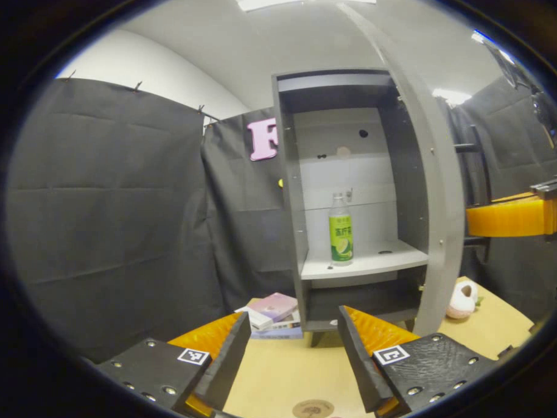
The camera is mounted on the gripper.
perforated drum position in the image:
no perforated drum in view
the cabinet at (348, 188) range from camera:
73.1cm
